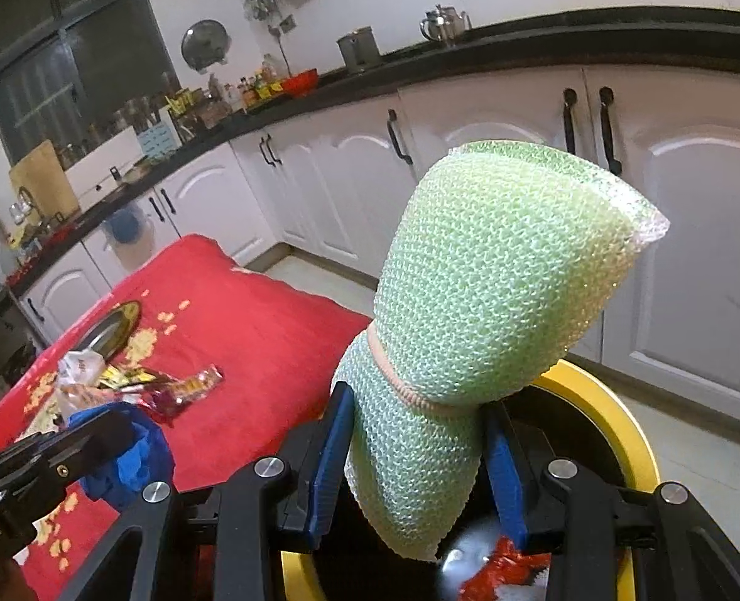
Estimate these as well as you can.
Work out how far point (436, 130) is from the camera's viewpoint. Report lengths in millimetres. 674 mm
Which lies at a shorter distance from the camera: point (484, 411) or point (296, 49)? point (484, 411)
Which of point (560, 253) and point (164, 153) is at the front, depth-wise? point (560, 253)
Give the range difference of point (152, 166) relative to point (393, 4). Report lengths in millimetres. 657 mm
What is the distance between point (164, 153) and point (296, 49), measured point to point? Report lengths in millimetres. 931 mm
